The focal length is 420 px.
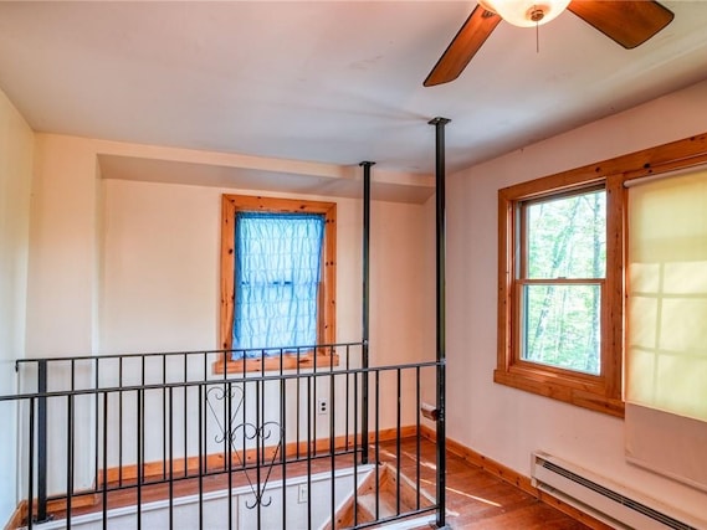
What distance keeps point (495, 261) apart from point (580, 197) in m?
0.78

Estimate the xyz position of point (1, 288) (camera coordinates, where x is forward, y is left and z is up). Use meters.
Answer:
(2.23, 1.85, -0.12)

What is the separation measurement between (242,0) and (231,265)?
7.83 ft

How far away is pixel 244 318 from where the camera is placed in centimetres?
360

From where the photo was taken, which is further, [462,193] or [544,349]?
[462,193]

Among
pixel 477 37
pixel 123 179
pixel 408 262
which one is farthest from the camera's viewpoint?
pixel 408 262

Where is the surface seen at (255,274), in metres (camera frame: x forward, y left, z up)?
(3.64, 0.85, -0.09)

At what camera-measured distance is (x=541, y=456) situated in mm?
2729

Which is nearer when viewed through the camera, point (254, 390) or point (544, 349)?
point (544, 349)

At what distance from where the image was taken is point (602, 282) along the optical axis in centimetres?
252

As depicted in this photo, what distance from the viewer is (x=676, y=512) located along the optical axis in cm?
201

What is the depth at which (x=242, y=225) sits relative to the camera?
3.64m

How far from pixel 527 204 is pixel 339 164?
59.2 inches

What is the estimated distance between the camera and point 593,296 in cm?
260

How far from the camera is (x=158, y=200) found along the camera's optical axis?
3.38 meters

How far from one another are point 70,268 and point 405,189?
268cm

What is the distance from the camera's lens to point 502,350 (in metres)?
3.16

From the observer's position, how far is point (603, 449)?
7.92 feet

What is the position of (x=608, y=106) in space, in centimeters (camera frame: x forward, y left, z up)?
(230, -140, 87)

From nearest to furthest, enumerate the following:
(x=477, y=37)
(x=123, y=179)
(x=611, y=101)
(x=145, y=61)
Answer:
(x=477, y=37) → (x=145, y=61) → (x=611, y=101) → (x=123, y=179)

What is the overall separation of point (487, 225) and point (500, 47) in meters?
1.81

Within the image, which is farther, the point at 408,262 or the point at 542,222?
the point at 408,262

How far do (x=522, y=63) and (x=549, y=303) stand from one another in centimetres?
168
